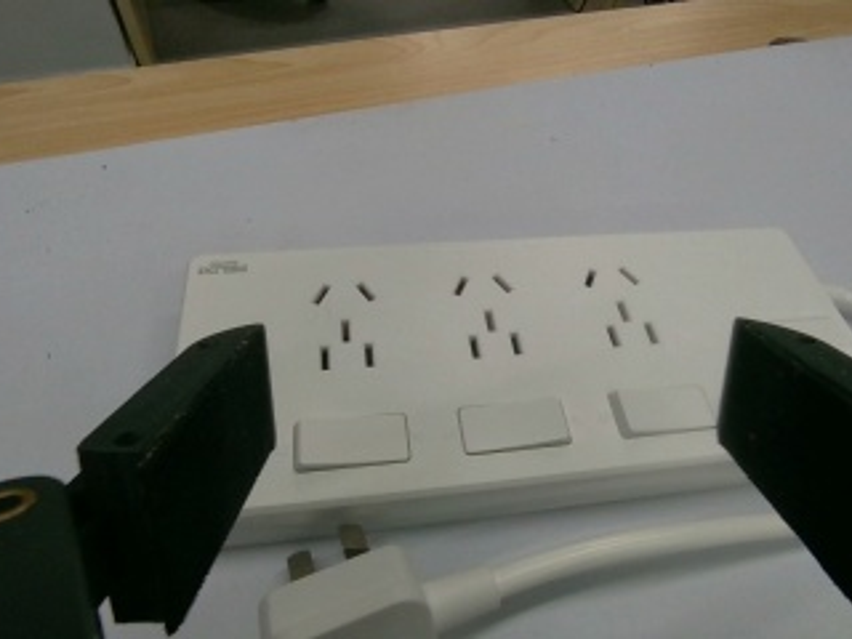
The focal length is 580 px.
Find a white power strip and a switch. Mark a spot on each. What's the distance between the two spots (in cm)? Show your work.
White power strip: pixel (496, 368), depth ≈ 16.9 cm
Switch: pixel (347, 443), depth ≈ 15.1 cm
Difference in the image plane ≈ 4.4 cm
Depth difference = 16.9 - 15.1 = 1.8 cm
Total distance = √(difference in the image plane² + depth difference²) = √(4.4² + 1.8²) = 4.8 cm
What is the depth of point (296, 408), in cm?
15.7
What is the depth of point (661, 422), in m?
0.161
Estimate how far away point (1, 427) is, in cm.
17.3
